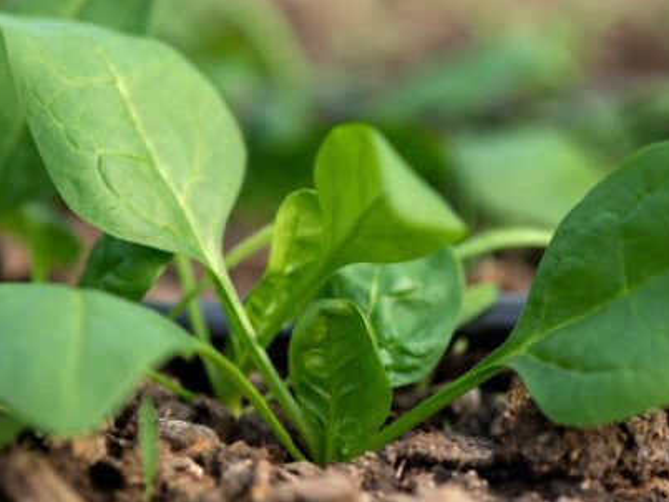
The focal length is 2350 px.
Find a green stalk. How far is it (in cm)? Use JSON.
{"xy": [259, 353], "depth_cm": 49.3}
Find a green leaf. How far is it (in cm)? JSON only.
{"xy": [668, 275], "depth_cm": 45.6}
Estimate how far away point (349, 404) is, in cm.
48.5
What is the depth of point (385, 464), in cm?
49.0
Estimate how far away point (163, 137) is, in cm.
51.1
